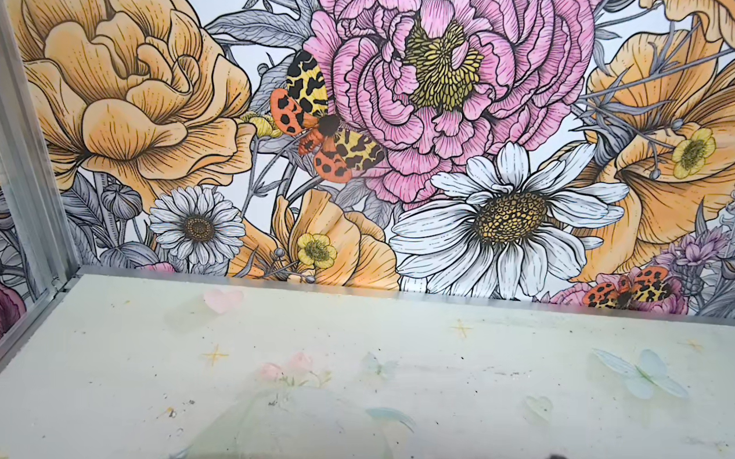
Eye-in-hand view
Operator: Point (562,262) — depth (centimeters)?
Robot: 62.7 cm
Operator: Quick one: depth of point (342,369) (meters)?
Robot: 0.460 m
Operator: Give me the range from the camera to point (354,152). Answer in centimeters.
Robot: 52.3 cm
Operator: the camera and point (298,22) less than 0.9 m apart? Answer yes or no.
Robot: yes
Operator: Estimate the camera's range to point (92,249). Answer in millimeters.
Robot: 567 mm
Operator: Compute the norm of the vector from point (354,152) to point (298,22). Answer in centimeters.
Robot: 15.2 cm
